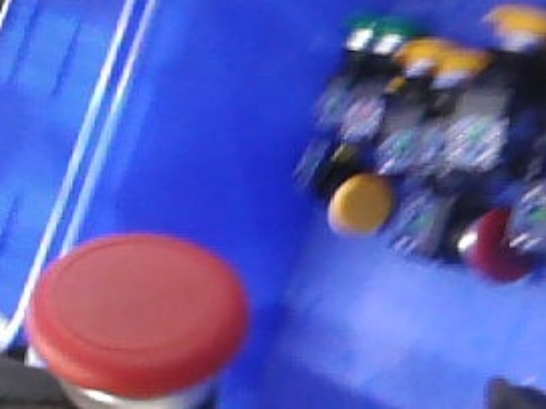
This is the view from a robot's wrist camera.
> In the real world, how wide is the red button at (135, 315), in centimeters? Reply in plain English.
Around 3.5cm, I'd say.
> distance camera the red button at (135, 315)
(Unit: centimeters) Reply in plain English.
The red button at (135, 315) sits about 16.4cm away.
